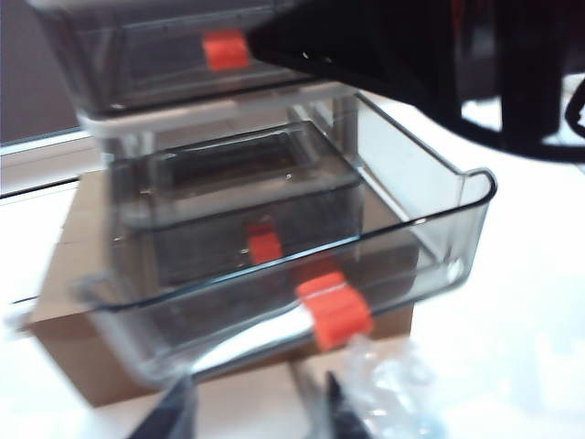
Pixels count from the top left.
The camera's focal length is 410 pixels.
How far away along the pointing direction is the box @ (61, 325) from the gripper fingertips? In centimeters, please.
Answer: Along where the gripper points, the separation between its tips and the box @ (61, 325) is 11.8 centimeters.
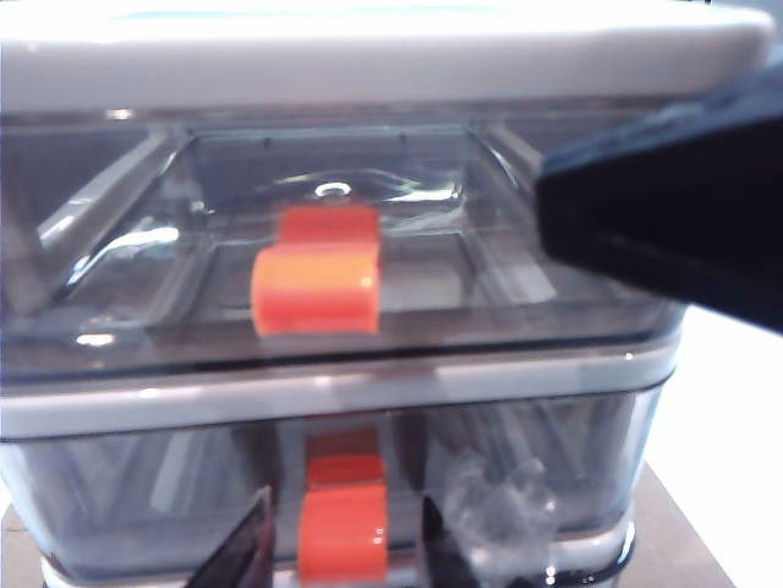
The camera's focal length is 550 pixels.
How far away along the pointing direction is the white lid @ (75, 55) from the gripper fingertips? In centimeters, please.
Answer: Along where the gripper points, the separation between its tips and the white lid @ (75, 55) is 1.4 centimeters.
